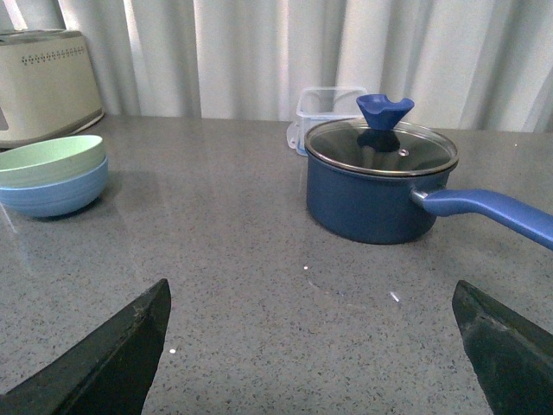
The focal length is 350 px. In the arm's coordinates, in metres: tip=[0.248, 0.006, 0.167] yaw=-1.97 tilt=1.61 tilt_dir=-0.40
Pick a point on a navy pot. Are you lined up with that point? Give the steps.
Navy pot: at (380, 194)
Spot straight below the gripper: below the image
Offset right in the image ≈ 0.092 m
Offset up in the image ≈ 0.235 m
Image right, in the arm's axes = (cos(yaw), sin(yaw)) = (cos(-1.97), sin(-1.97)) = (-0.389, -0.921)
Image up, in the arm's axes = (-sin(yaw), cos(yaw)) = (0.921, -0.389)
Move = offset right × image right + offset up × image up = 0.092 × (-0.389, -0.921) + 0.235 × (0.921, -0.389) = (0.181, -0.176) m
New position = tip + move = (0.248, 0.006) + (0.181, -0.176) = (0.429, -0.170) m
Distance to move = √(0.181² + (-0.176)²) = 0.252 m
Lined up (within 0.02 m)? 0.252 ≥ 0.02, so no
